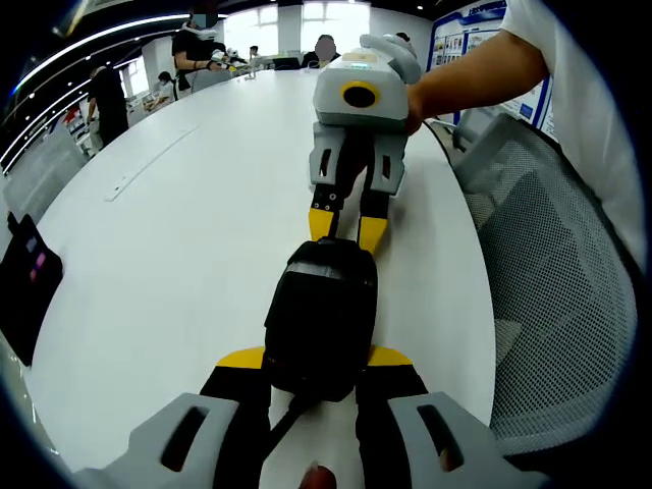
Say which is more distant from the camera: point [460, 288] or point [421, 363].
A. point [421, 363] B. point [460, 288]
B
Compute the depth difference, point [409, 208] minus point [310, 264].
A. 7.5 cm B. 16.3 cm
B
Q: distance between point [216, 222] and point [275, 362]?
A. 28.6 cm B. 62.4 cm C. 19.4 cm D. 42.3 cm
C
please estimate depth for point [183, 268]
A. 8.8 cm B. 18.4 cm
B
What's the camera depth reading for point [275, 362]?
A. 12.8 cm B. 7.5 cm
B
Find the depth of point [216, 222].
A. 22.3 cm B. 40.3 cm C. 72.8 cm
A
